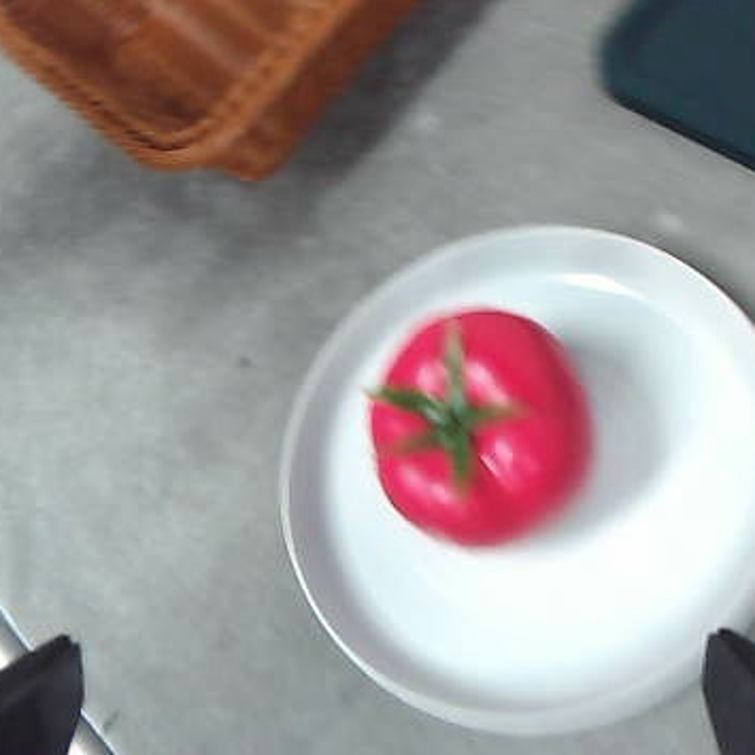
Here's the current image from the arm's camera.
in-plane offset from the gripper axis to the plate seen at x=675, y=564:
Right: 3.7 inches and down: 3.4 inches.
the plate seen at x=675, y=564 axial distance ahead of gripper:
7.2 inches.
